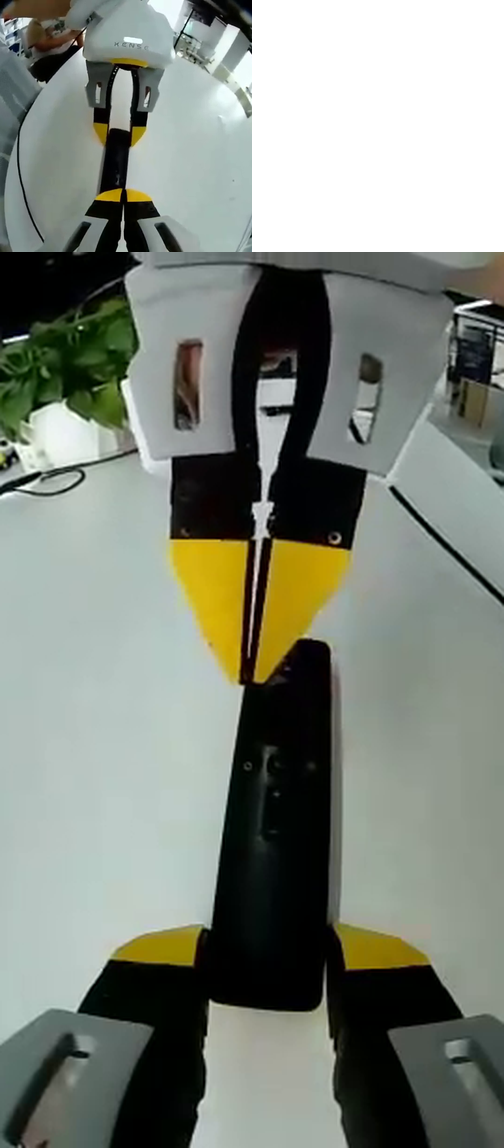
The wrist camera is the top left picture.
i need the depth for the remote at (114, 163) ~6.1 in
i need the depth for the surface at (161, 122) ~9.1 in
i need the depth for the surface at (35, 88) ~8.7 in
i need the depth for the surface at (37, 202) ~4.3 in
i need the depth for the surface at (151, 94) ~5.2 in
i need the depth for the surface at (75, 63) ~11.7 in
